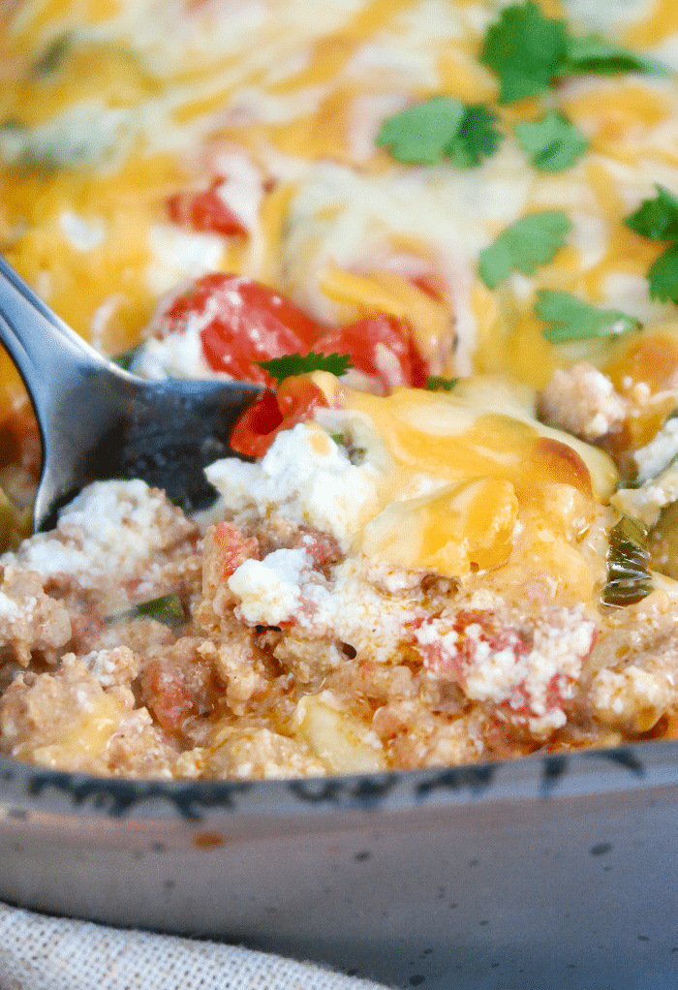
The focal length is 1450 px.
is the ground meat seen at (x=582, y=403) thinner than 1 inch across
yes
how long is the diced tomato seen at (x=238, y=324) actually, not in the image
1.1 inches
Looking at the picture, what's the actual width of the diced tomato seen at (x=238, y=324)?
0.7 inches
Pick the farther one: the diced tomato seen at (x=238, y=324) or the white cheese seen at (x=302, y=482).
the diced tomato
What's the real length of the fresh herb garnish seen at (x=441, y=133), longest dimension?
0.9 inches
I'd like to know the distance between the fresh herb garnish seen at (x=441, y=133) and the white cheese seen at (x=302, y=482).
4.0 inches
